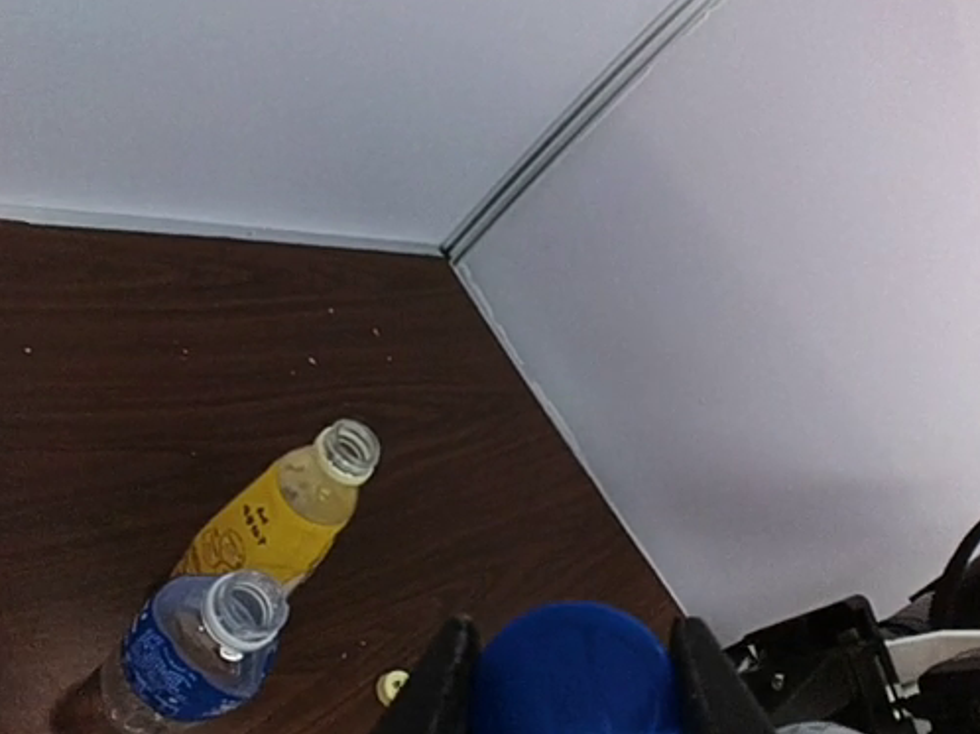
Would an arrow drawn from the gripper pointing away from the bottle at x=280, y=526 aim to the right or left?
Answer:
right
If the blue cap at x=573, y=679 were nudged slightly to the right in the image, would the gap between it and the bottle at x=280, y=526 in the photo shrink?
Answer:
no
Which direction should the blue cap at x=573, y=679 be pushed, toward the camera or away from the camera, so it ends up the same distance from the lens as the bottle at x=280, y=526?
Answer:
away from the camera
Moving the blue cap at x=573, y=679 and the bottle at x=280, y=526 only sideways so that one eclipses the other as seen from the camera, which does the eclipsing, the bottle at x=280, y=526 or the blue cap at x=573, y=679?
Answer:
the blue cap
